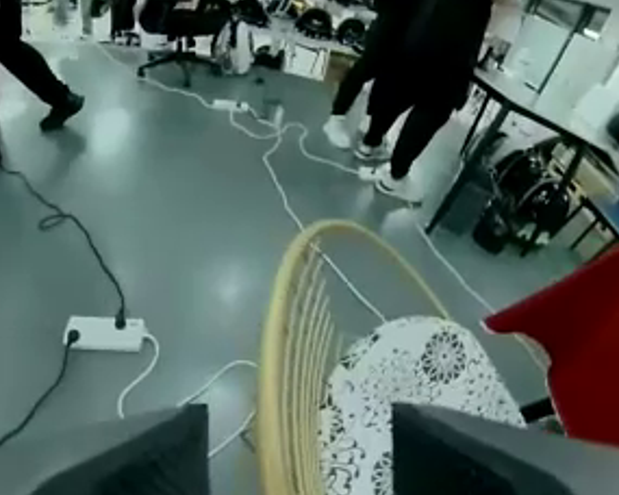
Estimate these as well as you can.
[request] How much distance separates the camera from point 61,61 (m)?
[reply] 2.081 m
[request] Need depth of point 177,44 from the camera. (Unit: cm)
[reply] 216.1 cm
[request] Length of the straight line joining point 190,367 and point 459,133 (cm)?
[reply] 290.7 cm
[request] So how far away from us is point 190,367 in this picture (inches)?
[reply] 33.0 in
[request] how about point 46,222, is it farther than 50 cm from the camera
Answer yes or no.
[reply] Yes
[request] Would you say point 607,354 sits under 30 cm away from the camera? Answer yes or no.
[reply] No
